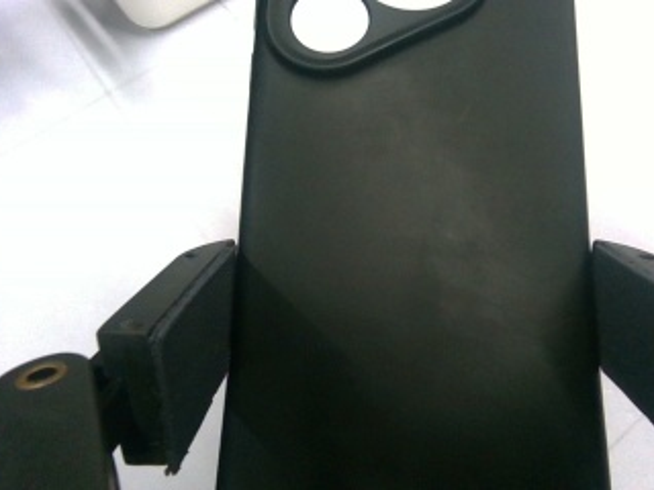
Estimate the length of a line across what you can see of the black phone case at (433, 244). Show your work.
Actual size ≈ 6.6 cm
Edges: (240, 244), (587, 244)
Size in the image = 587 - 240 = 347 px
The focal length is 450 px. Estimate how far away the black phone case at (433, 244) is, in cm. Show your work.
Distance = focal length * actual size / size in the image = 450 * 6.6 / 347 = 8.6 cm
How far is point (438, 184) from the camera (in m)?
0.09
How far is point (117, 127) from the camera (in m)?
0.25
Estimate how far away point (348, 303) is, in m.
0.08
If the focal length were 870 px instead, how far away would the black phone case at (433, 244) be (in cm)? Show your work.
Distance = focal length * actual size / size in the image = 870 * 6.6 / 347 = 16.5 cm
